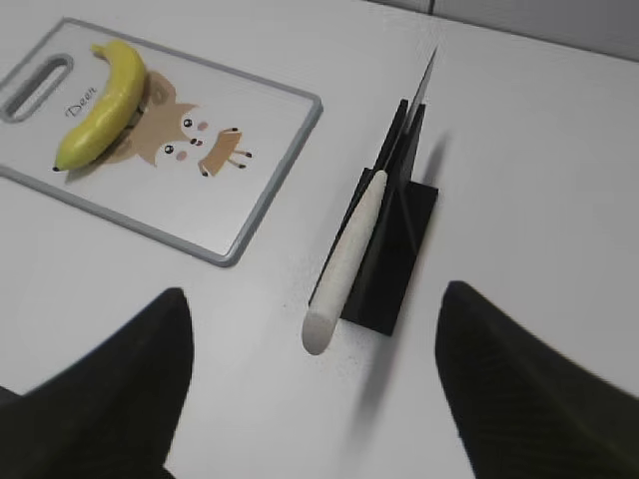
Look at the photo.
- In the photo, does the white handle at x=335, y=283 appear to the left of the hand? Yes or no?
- No.
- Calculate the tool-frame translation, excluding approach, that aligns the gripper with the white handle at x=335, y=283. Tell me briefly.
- Move 14 millimeters to the right and 82 millimeters down.
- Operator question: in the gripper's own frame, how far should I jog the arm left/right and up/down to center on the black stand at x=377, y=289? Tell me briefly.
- Go 60 millimeters to the right and 166 millimeters down.
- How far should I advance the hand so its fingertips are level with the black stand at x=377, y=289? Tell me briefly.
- That'd be 275 millimeters.
